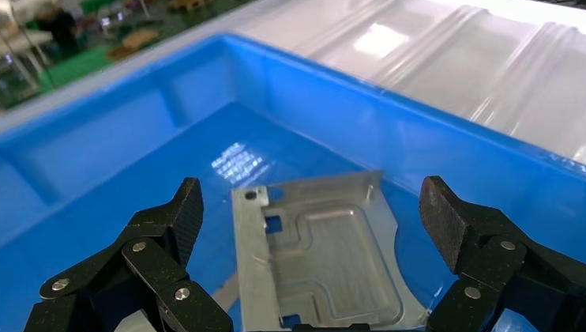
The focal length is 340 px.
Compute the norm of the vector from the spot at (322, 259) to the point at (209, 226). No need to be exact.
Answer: About 11 cm.
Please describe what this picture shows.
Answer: A black two-fingered gripper is positioned over a blue bin holding a grey stamped metal part, with a translucent ribbed surface beside the bin and a blurred background beyond.
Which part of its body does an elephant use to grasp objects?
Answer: An elephant uses its trunk to grasp objects.
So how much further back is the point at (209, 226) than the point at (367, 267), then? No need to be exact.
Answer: About 4 cm.
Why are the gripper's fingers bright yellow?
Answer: They are black, not yellow.
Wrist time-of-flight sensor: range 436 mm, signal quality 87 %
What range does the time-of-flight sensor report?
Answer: 436 mm
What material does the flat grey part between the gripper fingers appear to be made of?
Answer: Sheet metal
